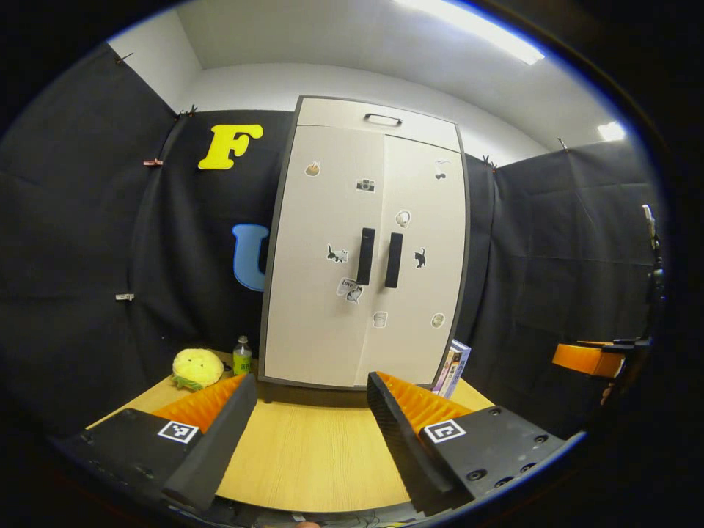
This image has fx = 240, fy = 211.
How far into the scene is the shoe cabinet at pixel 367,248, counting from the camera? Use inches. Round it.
About 21 in

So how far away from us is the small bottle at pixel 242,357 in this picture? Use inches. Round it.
About 26 in

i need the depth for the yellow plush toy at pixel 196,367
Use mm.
About 556 mm

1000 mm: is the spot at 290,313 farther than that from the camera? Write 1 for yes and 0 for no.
0

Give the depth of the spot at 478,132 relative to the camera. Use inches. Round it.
About 44 in

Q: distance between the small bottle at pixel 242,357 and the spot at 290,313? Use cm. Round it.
About 32 cm

